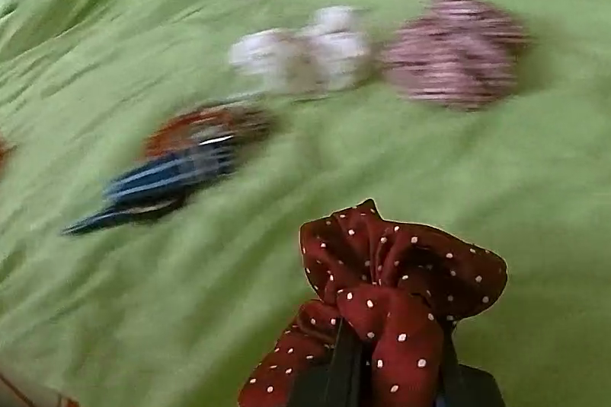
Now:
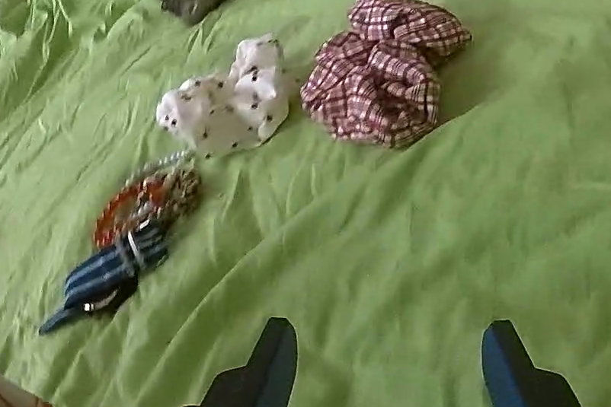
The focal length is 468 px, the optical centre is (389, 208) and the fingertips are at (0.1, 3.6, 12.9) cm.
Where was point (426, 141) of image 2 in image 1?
[488, 110]
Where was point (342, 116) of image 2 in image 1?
[425, 78]
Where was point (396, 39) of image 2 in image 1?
[473, 29]
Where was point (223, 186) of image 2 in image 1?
[293, 124]
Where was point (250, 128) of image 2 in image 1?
[320, 81]
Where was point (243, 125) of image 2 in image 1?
[316, 76]
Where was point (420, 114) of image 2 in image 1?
[490, 87]
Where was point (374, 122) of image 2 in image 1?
[455, 85]
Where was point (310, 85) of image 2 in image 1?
[392, 51]
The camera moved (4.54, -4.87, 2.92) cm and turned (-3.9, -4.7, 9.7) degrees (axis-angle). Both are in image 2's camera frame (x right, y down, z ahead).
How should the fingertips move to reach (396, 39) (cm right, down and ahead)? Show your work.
Same point in image 1: (473, 29)
Lens distortion: significant, but it mostly cancels in the depth
With the camera's turn undone = (473, 29) rotated by (3.9, 4.7, -9.7) degrees = (480, -27)
Parallax in x = 480 - 396 = 84 px
Pixels from centre = 480 - 389 = 91 px
Depth = (focal length · move right - pixels from centre · move ahead) / parallax = (468 · 4.54 - 91 · 2.92) / 84 = (2124.72 - 265.72) / 84 = 1859 / 84 = 22.1 cm
Right of the camera ≈ 0.4 cm
Down from the camera ≈ -8.3 cm
Offset = (right, down, depth) - fingertips = (0.4, -8.3, 22.1) - (0.1, 3.6, 12.9) = (0.3, -11.9, 9.2) cm
Between the fingers? no
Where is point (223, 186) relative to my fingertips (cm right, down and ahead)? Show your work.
Same point in image 1: (293, 124)
Lens distortion: small
With the camera's turn undone = (293, 124) rotated by (3.9, 4.7, -9.7) degrees = (316, 107)
Parallax in x = 316 - 223 = 93 px
Pixels from centre = 316 - 389 = -73 px
Depth = (focal length · move right - pixels from centre · move ahead) / parallax = (468 · 4.54 - (-73) · 2.92) / 93 = (2124.72 - (-213.16)) / 93 = 2337.88 / 93 = 25.1 cm
Right of the camera ≈ -9.3 cm
Down from the camera ≈ -1.2 cm
Offset = (right, down, depth) - fingertips = (-9.3, -1.2, 25.1) - (0.1, 3.6, 12.9) = (-9.4, -4.8, 12.2) cm
Between the fingers? no
